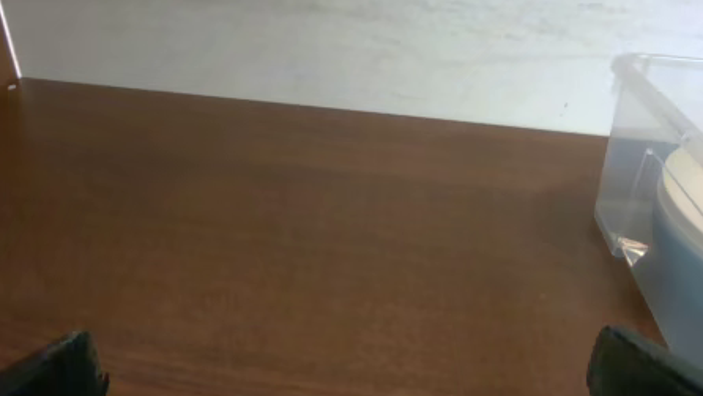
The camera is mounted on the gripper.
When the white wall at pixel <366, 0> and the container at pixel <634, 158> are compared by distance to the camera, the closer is the container.
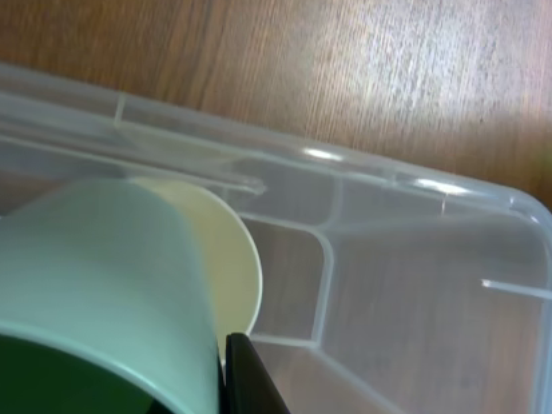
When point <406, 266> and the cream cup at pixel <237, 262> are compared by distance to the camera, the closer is the cream cup at pixel <237, 262>.
